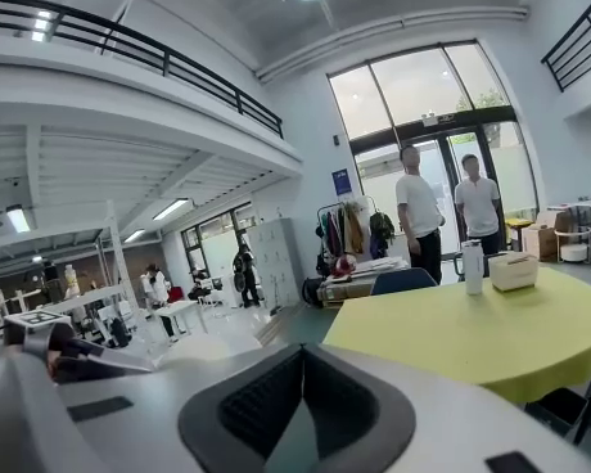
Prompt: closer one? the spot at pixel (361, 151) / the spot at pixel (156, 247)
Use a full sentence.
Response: Between the spot at pixel (361, 151) and the spot at pixel (156, 247), the lens is nearest to the spot at pixel (361, 151).

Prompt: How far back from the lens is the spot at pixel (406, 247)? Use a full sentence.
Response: Looking through the camera, the spot at pixel (406, 247) is about 9.9 feet away.

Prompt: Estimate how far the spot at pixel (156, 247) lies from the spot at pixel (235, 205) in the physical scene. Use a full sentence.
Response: The vector from the spot at pixel (235, 205) to the spot at pixel (156, 247) has a length of 11.3 feet.

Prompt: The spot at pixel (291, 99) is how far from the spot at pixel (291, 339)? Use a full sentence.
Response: The straight-line distance between the spot at pixel (291, 339) and the spot at pixel (291, 99) is 15.4 feet.

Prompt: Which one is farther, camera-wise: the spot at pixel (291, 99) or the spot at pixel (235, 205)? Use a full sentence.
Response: In terms of distance to the camera, between the spot at pixel (291, 99) and the spot at pixel (235, 205) the larger belongs to the spot at pixel (235, 205).

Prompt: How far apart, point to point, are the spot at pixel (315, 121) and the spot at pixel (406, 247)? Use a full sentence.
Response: Measured point to point, the spot at pixel (315, 121) and the spot at pixel (406, 247) are 10.1 feet apart.

